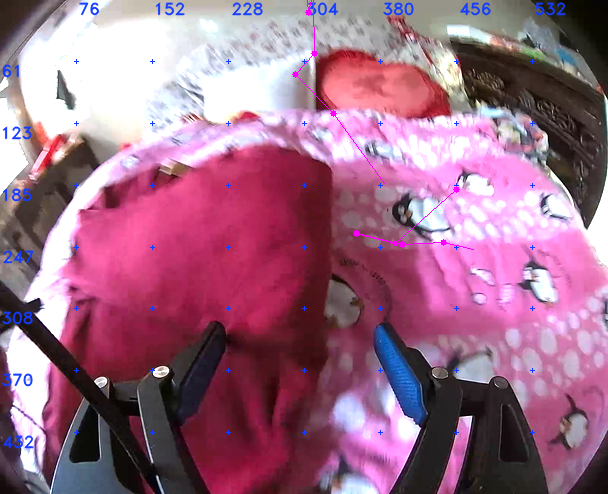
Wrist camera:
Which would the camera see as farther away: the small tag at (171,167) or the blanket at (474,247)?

The small tag is further.

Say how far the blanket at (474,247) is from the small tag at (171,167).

They're about 32.1 centimetres apart.

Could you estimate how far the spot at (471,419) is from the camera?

Looks like 8.8 centimetres.

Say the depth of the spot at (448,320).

Roughly 13.0 centimetres.

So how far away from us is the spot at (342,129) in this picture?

The depth is 30.7 centimetres.

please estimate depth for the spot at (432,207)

Its depth is about 18.0 centimetres.

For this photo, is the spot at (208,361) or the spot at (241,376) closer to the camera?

Closer: the spot at (208,361)

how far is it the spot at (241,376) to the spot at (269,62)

85.7 centimetres or so.

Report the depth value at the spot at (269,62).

The depth is 56.7 centimetres.

